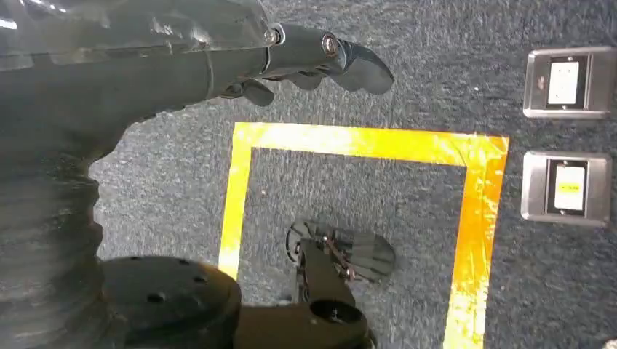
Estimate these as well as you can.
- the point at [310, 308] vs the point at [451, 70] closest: the point at [310, 308]
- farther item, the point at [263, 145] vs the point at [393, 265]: the point at [263, 145]
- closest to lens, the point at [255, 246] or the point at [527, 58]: the point at [527, 58]
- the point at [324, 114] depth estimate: 82.3 centimeters
